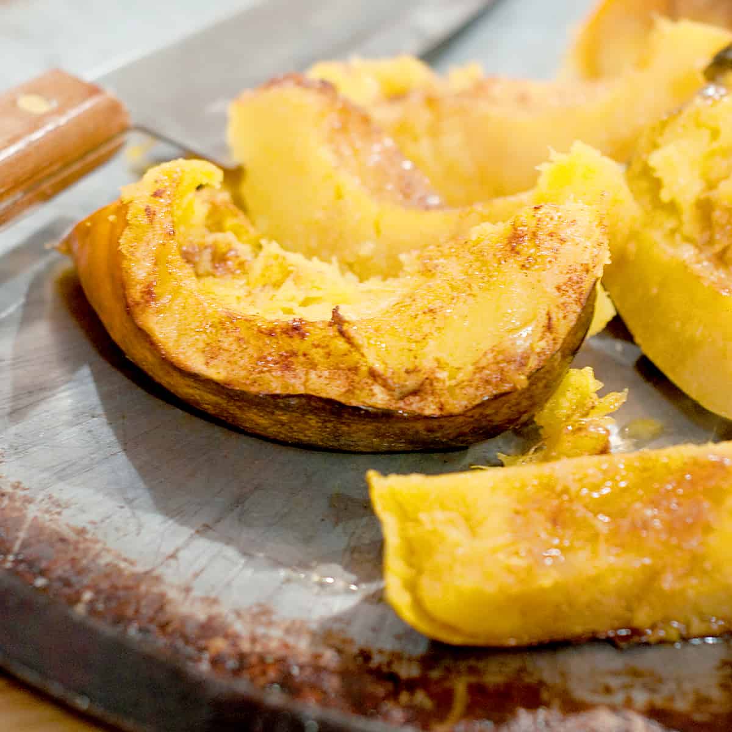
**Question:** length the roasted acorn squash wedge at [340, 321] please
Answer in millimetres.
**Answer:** 108

